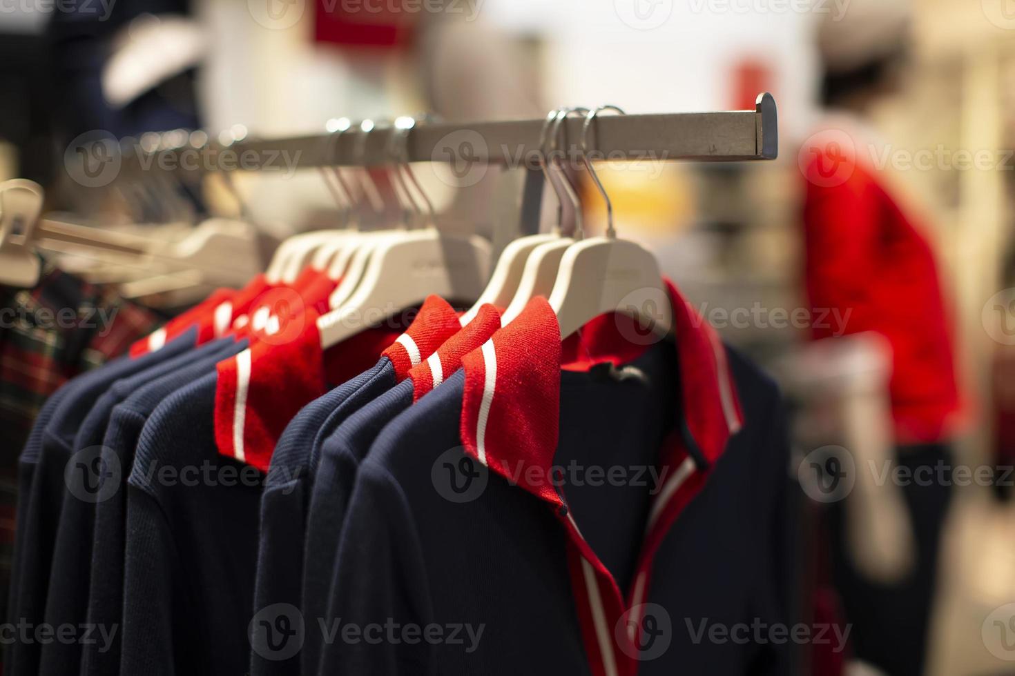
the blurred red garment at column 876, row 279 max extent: 54.3 cm
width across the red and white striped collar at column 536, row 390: 22.2 cm
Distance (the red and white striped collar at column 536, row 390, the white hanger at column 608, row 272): 15.9 cm
